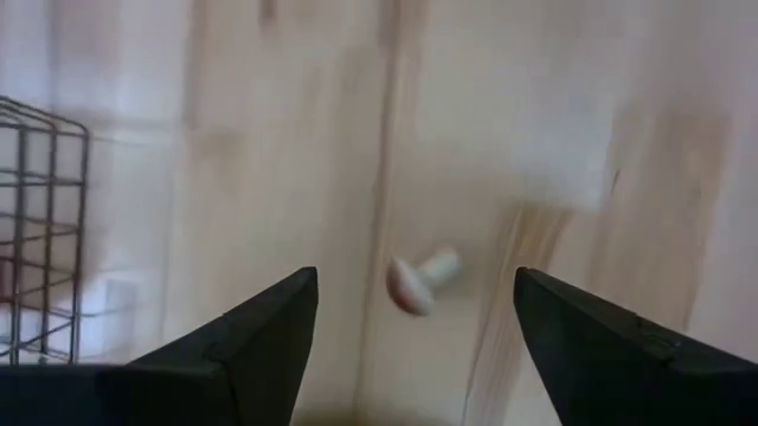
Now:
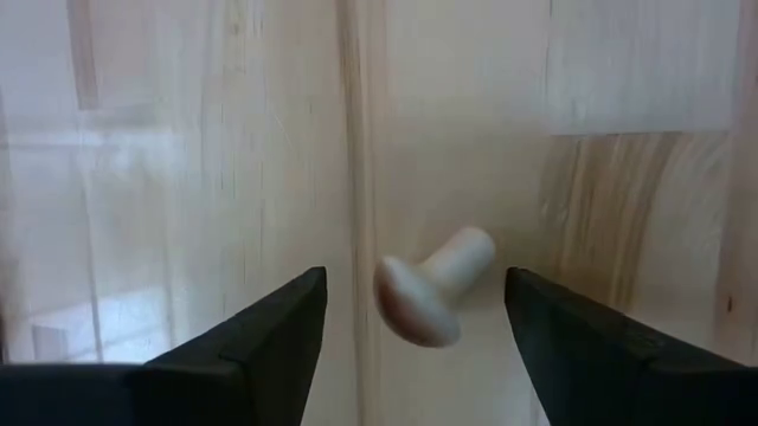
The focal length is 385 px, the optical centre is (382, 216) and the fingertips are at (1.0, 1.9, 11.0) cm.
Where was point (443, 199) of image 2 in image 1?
[434, 227]
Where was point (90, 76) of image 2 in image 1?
[194, 102]
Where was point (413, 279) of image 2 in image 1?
[413, 276]
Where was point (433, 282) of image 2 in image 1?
[424, 280]
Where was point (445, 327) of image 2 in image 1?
[429, 305]
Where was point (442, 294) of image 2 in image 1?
[428, 288]
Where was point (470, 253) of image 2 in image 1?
[447, 265]
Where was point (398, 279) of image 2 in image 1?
[404, 275]
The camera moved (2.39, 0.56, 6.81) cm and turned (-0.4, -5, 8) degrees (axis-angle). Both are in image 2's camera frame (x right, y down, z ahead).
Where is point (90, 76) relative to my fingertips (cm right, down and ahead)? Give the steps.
In image 1: (194, 102)
Lens distortion: small
Corrected for the turn = (194, 102) rotated by (0.4, 5, -8) degrees = (220, 128)
Parallax in x = 220 − 90 = 130 px
Pixels from centre = 220 − 382 = -162 px
Depth = (focal length × move right − pixels from centre × move ahead) ÷ parallax = (385 × 2.39 − (-162) × 6.81) ÷ 130 = (920.15 − (-1103.22)) ÷ 130 = 2023.37 ÷ 130 = 15.6 cm
Right of the camera ≈ -12.0 cm
Down from the camera ≈ -5.7 cm
From the fingertips = (right, down, depth) − fingertips = (-12.0, -5.7, 15.6) − (1.0, 1.9, 11.0) = (-13.0, -7.6, 4.6) cm
Would the fingertips close on that exact spot? no
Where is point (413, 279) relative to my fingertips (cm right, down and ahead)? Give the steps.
In image 1: (413, 276)
Lens distortion: small
Corrected for the turn = (413, 276) rotated by (0.4, 5, -8) degrees = (455, 267)
Parallax in x = 455 − 413 = 42 px
Pixels from centre = 455 − 382 = 73 px
Depth = (focal length × move right − pixels from centre × move ahead) ÷ parallax = (385 × 2.39 − 73 × 6.81) ÷ 42 = (920.15 − 497.13) ÷ 42 = 423.02 ÷ 42 = 10.1 cm
Right of the camera = (x − centre x) × depth ÷ focal length = (413 − 382) × 10.1 ÷ 385 = 0.8 cm
Down from the camera = (y − centre y) × depth ÷ focal length = (279 − 216) × 10.1 ÷ 385 = 1.7 cm
From the fingertips = (right, down, depth) − fingertips = (0.8, 1.7, 10.1) − (1.0, 1.9, 11.0) = (-0.2, -0.2, -0.9) cm
Would the fingertips close on that exact spot? yes
